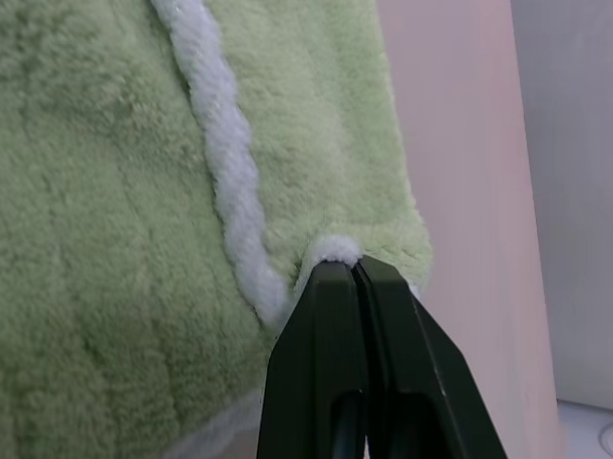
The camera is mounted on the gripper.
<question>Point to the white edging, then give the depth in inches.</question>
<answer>334,252, 3.5 inches</answer>
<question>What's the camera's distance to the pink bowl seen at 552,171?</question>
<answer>not in the image</answer>
